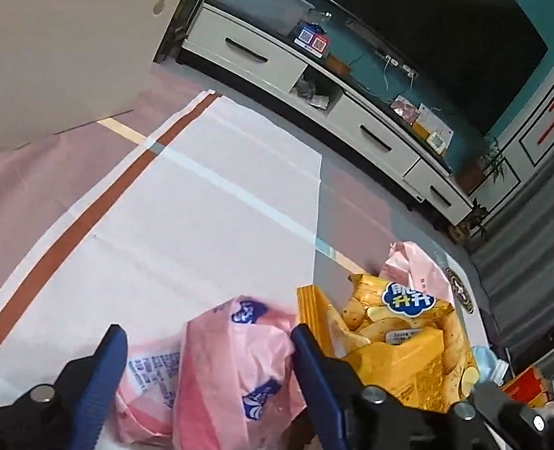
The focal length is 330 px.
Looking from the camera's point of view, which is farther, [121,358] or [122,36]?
[122,36]

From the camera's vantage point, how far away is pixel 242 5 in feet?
4.580

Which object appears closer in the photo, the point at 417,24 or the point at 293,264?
the point at 293,264

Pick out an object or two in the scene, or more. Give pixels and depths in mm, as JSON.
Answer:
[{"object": "white box", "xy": [28, 60], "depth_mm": 120}, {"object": "wrappers", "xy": [221, 375], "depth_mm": 92}]

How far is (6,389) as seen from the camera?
0.082 metres

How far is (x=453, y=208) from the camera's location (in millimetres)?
1984

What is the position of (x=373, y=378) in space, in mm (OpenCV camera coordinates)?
(42, 60, 120)

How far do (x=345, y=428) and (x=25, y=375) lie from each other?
11.8 centimetres

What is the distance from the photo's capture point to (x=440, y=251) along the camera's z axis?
49.4cm

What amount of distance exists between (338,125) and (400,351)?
1714mm

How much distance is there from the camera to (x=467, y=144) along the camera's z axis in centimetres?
198.0

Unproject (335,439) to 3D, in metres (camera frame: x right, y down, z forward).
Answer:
(0.017, 0.052, 0.068)

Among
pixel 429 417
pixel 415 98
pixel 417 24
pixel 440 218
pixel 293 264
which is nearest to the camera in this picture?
pixel 429 417

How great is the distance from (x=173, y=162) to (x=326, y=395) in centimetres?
20.5

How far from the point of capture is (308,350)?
0.332 ft

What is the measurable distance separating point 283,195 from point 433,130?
80.15 inches

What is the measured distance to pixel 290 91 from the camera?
1.609m

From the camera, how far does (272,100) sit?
1667 mm
